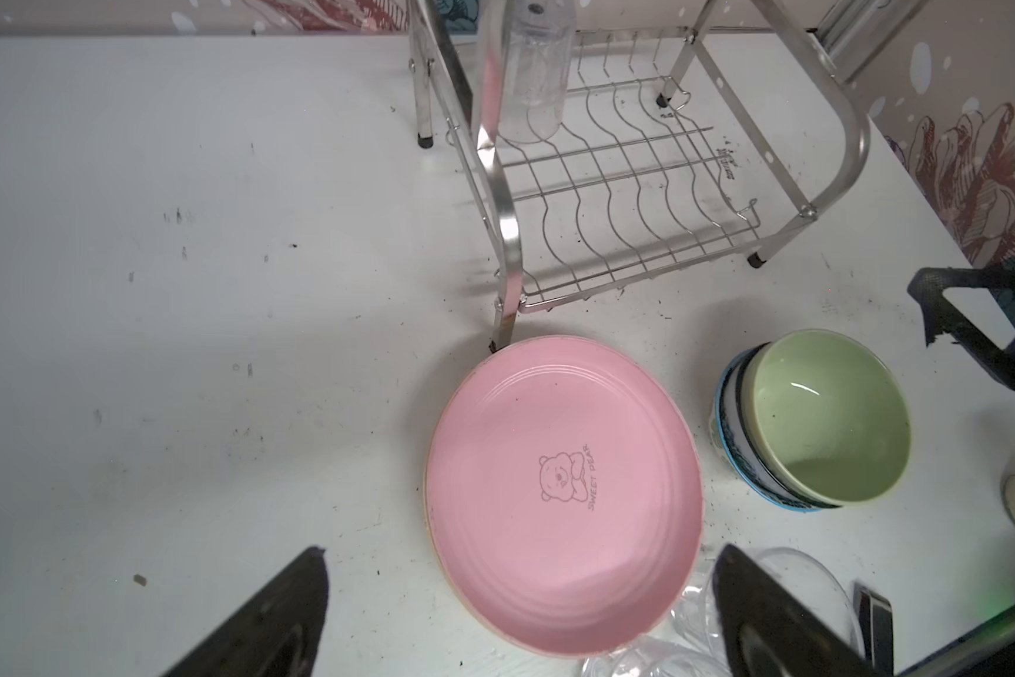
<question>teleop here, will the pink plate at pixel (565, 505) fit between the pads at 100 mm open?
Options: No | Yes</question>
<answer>No</answer>
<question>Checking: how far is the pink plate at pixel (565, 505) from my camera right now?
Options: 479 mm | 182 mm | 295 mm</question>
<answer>295 mm</answer>
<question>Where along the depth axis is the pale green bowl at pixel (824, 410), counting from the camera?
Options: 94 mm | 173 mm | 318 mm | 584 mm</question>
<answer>318 mm</answer>
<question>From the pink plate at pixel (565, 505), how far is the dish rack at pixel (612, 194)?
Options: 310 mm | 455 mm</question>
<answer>310 mm</answer>
